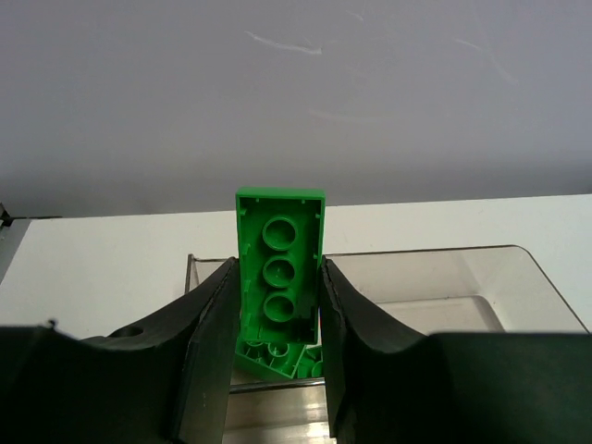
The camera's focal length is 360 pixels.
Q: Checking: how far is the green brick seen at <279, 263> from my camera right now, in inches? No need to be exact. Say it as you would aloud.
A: Five inches.
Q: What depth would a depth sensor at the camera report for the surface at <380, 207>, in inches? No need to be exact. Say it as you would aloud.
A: Fourteen inches.
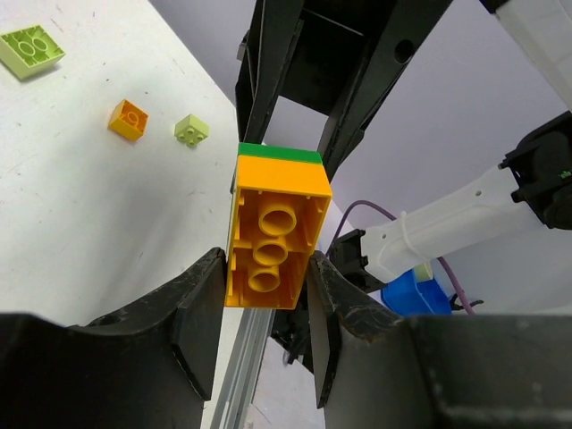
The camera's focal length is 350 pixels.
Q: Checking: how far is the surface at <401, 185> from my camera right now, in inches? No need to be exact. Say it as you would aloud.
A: Thirty inches.
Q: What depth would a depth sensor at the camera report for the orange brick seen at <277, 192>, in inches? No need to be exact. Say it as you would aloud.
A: Five inches.
